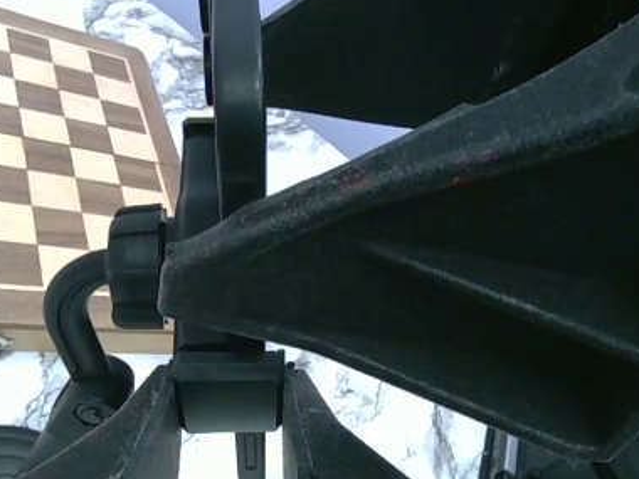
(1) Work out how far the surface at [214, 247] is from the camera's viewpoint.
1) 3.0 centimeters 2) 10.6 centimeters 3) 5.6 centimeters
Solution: 2
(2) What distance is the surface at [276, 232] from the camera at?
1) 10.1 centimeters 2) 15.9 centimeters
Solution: 1
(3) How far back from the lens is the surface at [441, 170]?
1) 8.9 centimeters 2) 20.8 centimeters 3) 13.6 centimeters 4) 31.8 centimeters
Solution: 1
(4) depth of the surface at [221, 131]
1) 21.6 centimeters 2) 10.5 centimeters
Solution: 2
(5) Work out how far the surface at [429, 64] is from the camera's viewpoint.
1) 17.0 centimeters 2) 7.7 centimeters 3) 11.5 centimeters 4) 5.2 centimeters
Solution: 1
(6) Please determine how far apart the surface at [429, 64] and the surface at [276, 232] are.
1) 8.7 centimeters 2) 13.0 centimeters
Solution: 1
